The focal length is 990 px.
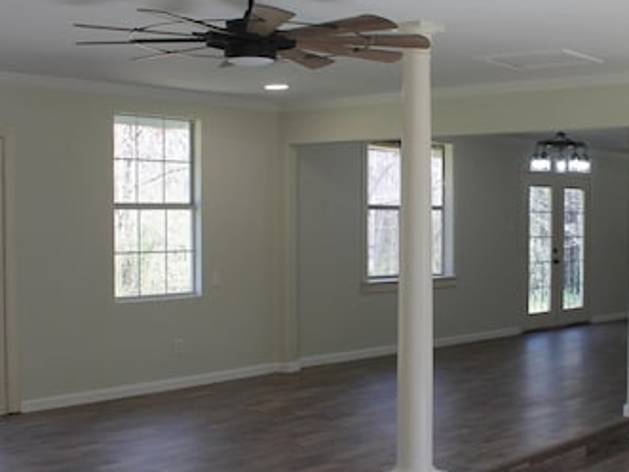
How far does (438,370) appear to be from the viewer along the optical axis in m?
8.68

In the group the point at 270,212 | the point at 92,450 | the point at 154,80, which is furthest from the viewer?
the point at 270,212

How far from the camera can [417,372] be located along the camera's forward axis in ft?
16.3

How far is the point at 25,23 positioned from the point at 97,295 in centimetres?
278

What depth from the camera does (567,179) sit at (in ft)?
39.6

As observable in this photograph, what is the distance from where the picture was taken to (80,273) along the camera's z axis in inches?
290

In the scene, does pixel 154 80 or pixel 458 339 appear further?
pixel 458 339

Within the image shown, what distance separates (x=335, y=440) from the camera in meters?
6.02

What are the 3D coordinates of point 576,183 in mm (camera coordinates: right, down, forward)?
(3298, -659, 12304)

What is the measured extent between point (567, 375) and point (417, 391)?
3.69 metres

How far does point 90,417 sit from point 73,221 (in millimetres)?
1433

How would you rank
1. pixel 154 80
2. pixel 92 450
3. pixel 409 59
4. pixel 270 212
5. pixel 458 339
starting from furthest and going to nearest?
pixel 458 339 → pixel 270 212 → pixel 154 80 → pixel 92 450 → pixel 409 59

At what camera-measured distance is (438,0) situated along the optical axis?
173 inches

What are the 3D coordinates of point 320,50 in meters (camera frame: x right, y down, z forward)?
(0.03, -0.76, 4.08)

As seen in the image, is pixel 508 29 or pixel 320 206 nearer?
pixel 508 29

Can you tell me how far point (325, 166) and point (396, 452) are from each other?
3.99 m

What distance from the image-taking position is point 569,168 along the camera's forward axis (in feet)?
33.4

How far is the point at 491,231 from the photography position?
10780 millimetres

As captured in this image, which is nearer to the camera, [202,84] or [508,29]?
[508,29]

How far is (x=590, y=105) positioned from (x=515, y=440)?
2.32 metres

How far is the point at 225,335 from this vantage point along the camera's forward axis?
8315mm

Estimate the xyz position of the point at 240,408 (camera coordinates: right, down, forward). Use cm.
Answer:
(-52, 122, 710)

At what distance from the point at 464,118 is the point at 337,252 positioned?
2475 millimetres
